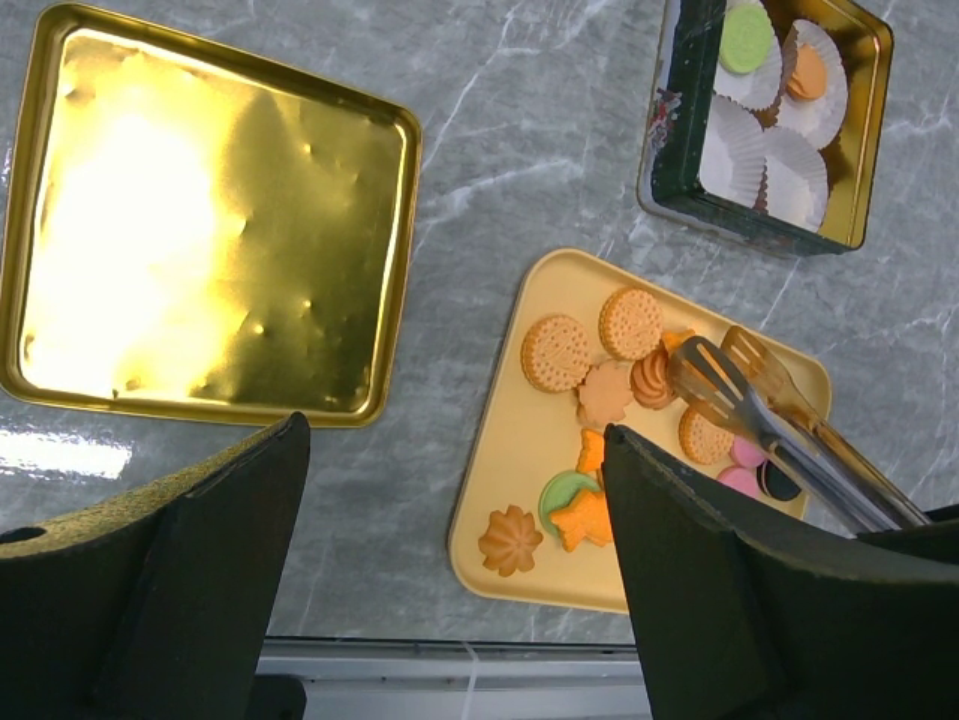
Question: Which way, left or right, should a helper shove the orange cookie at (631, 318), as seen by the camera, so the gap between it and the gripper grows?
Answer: right

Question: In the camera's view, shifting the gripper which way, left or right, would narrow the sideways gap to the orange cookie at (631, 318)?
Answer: right

